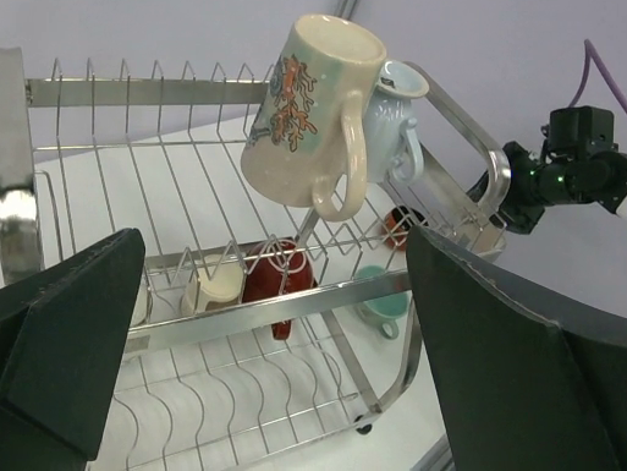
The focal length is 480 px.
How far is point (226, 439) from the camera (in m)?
0.579
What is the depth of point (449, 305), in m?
0.112
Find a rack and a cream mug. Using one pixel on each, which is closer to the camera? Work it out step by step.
Rack: at (75, 171), depth ~ 82.8 cm
Cream mug: at (306, 140), depth ~ 37.0 cm
Comparison: 37.0 < 82.8
Answer: cream mug
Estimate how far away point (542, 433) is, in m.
0.074
